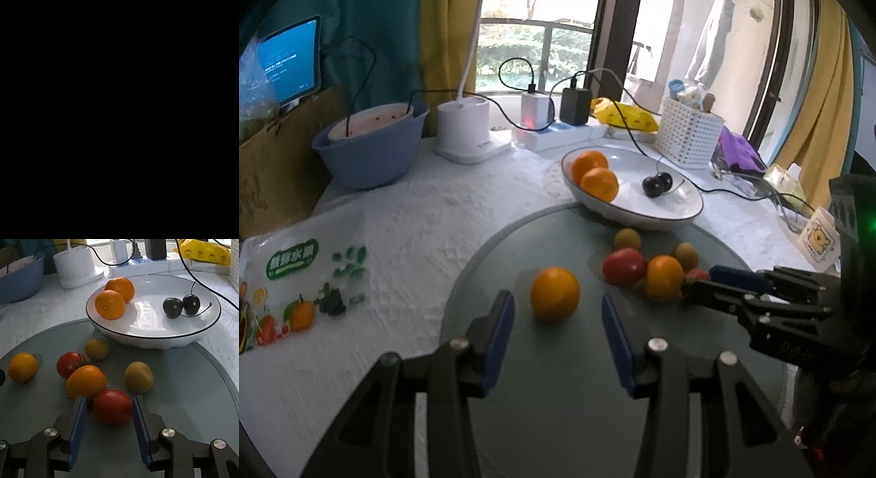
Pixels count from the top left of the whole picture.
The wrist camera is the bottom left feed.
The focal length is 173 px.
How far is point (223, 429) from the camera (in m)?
0.111
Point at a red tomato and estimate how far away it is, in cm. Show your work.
Pixel: (112, 406)
Edges: (112, 388), (112, 426)
Size in pixels = 426 - 388 = 38 px
True size ~ 2.9 cm
Depth = focal length * true size / size in pixels = 173 * 2.9 / 38 = 13.2 cm
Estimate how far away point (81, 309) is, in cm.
27.9
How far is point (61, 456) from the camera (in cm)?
6.5
